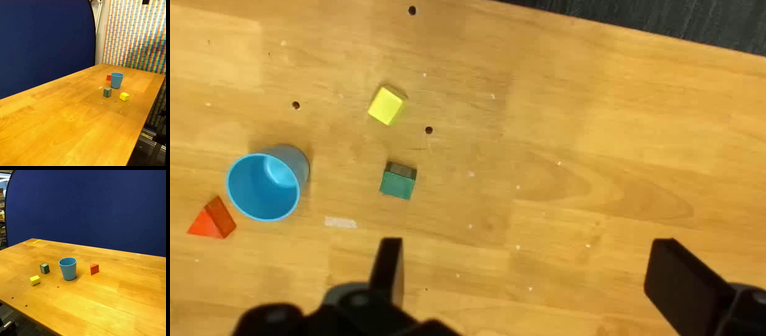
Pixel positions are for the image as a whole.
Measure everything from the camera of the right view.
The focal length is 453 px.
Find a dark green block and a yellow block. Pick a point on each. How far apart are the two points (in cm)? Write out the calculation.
Dark green block: pixel (398, 181), depth ≈ 52.2 cm
Yellow block: pixel (387, 106), depth ≈ 50.5 cm
Difference across the image ≈ 8.2 cm
Depth difference = 52.2 - 50.5 = 1.7 cm
Straight-line distance = √(difference across the image² + depth difference²) = √(8.2² + 1.7²) = 8.4 cm
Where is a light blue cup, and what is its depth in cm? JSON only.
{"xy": [264, 184], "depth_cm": 53.2}
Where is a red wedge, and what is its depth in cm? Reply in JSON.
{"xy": [212, 219], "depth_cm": 55.5}
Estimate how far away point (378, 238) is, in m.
0.60
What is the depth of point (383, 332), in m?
0.10
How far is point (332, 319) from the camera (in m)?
0.11
